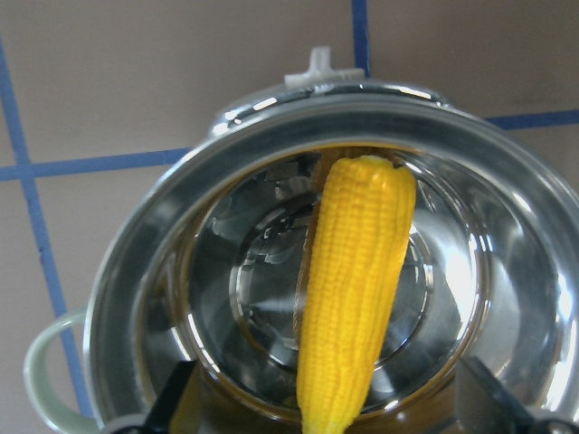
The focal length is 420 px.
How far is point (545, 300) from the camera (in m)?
0.209
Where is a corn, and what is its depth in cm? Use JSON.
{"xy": [366, 207], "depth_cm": 20.9}
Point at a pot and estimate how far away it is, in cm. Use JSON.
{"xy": [197, 278], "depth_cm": 25.1}
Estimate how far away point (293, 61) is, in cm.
27.9
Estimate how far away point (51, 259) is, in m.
0.307
